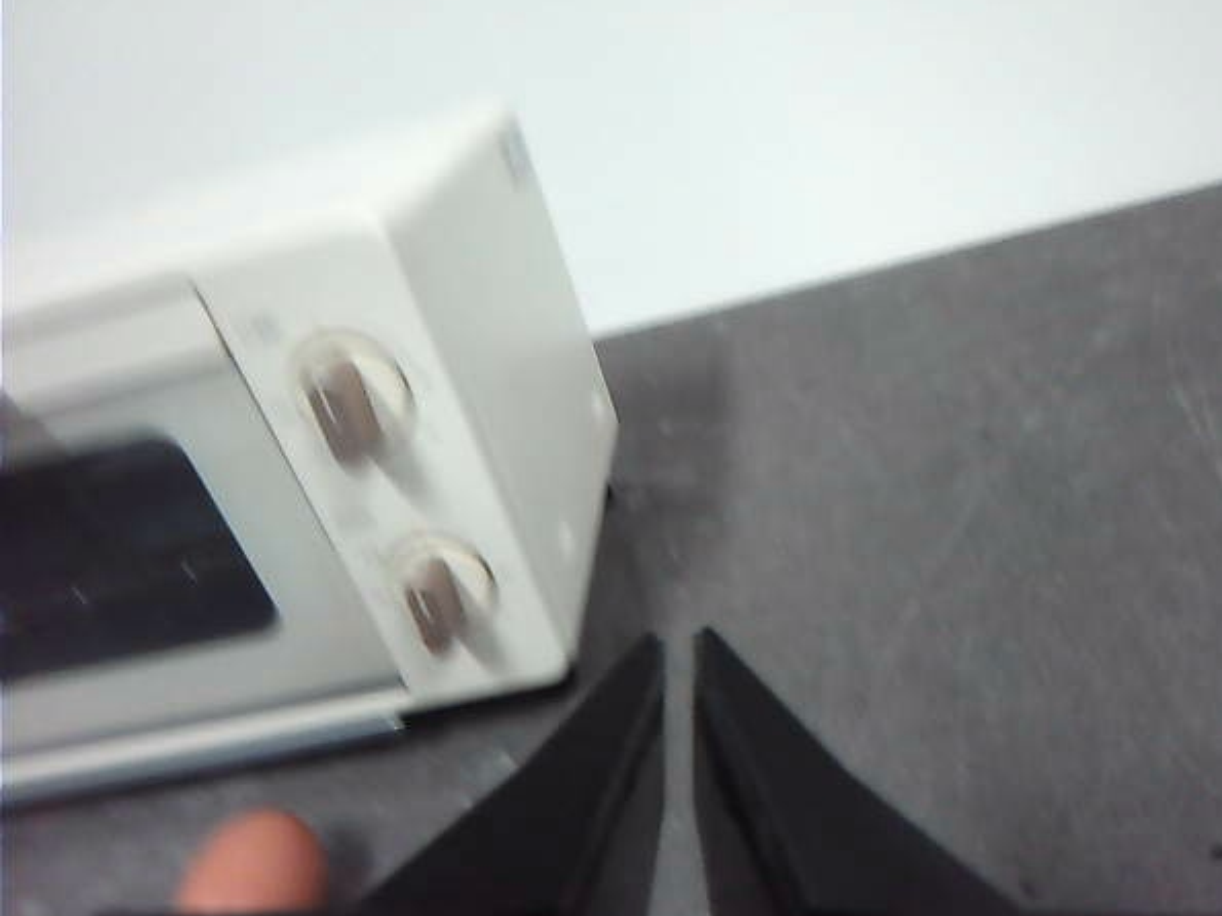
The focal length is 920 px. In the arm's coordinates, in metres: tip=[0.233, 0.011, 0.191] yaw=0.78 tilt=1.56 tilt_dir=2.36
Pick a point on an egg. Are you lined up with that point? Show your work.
Egg: pixel (251, 865)
Where the gripper would land if lowered vertically: below the picture
Error right in the picture ≈ -0.180 m
Error up in the picture ≈ 0.120 m
Picture right, in the arm's axes = (cos(yaw), sin(yaw)) = (cos(0.78), sin(0.78)) = (0.711, 0.703)
Picture up, in the arm's axes = (-sin(yaw), cos(yaw)) = (-0.703, 0.711)
Move = error right × picture right + error up × picture up = -0.180 × (0.711, 0.703) + 0.120 × (-0.703, 0.711) = (-0.212, -0.041) m
New position = tip + move = (0.233, 0.011) + (-0.212, -0.041) = (0.021, -0.030) m
Length of the move = √((-0.212)² + (-0.041)²) = 0.216 m
Lined up (within 0.02 m)? 0.216 ≥ 0.02, so no
